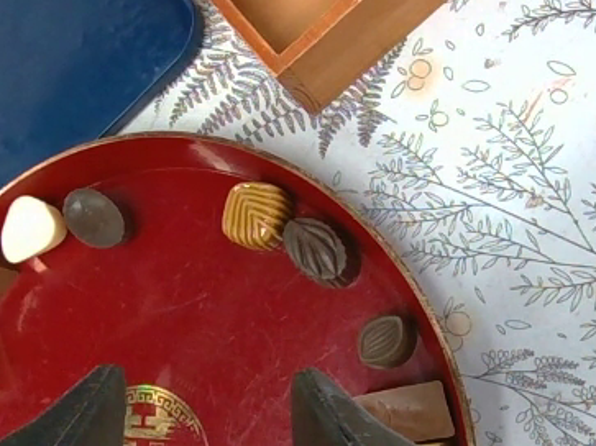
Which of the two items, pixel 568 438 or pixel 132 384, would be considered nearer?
pixel 568 438

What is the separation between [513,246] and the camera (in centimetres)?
28.9

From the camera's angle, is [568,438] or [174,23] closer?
[568,438]

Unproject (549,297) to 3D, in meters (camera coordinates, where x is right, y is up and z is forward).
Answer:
(0.095, -0.029, 0.281)

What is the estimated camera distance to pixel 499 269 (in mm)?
289

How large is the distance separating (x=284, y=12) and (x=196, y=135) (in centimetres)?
7.2

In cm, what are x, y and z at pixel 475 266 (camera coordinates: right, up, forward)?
(7.0, -1.8, 29.2)

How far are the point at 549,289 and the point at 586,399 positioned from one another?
4.3 cm

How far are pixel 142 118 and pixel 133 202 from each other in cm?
4.4

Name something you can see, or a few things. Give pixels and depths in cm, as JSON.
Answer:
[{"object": "glossy red plate", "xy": [197, 305], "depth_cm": 32.4}, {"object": "chocolate", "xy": [258, 215], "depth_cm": 30.3}, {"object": "tabletop", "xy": [575, 223], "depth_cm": 28.4}]

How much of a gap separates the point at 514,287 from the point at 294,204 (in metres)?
0.10

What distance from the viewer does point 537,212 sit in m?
0.29

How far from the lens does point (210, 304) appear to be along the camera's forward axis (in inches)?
12.67

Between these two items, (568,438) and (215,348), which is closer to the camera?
(568,438)

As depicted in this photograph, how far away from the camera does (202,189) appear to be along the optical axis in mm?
333

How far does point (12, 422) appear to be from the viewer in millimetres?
346

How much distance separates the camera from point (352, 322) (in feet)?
0.98

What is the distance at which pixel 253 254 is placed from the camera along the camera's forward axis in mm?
319
